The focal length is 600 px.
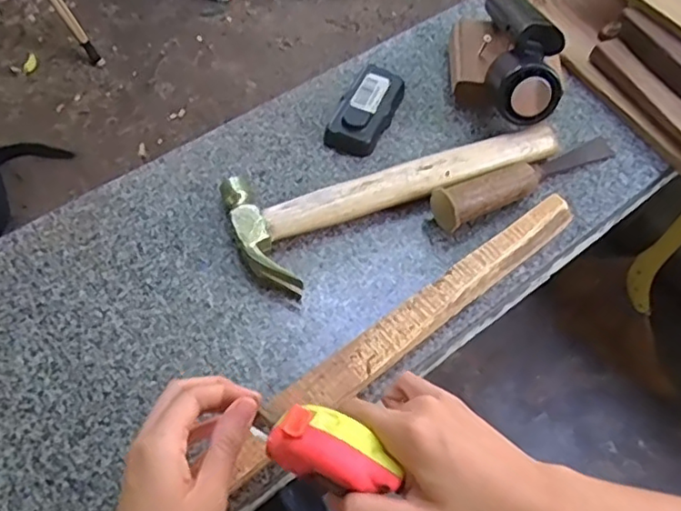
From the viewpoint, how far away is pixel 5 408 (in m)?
0.442

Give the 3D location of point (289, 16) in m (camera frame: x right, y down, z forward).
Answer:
(-0.185, -0.865, 2.179)

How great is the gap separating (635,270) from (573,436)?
320 mm

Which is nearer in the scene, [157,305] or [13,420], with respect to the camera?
[13,420]

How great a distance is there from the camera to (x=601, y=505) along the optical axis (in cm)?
32.2

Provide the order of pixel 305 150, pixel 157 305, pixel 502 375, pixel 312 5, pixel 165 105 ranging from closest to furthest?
pixel 157 305 → pixel 305 150 → pixel 502 375 → pixel 165 105 → pixel 312 5

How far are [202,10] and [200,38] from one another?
12.9 cm

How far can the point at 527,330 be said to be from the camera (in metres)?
1.130

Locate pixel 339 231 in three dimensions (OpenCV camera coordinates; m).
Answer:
(-0.001, -0.022, 0.539)

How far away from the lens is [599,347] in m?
1.127

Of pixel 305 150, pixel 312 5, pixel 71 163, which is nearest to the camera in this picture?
pixel 305 150

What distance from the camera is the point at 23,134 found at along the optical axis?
1794 mm

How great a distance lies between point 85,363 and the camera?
1.520 ft

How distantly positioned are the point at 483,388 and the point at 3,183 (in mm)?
1382

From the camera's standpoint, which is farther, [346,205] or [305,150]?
[305,150]

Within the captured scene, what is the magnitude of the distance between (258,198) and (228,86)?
1527mm

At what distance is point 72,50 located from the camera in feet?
6.570

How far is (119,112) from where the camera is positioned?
1.889 metres

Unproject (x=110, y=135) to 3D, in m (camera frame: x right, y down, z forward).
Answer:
(-0.696, -0.362, 1.820)

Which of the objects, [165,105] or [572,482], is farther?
[165,105]

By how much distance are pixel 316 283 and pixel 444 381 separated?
69.2cm

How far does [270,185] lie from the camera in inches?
22.03

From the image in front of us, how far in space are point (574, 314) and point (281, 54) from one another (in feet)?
4.585
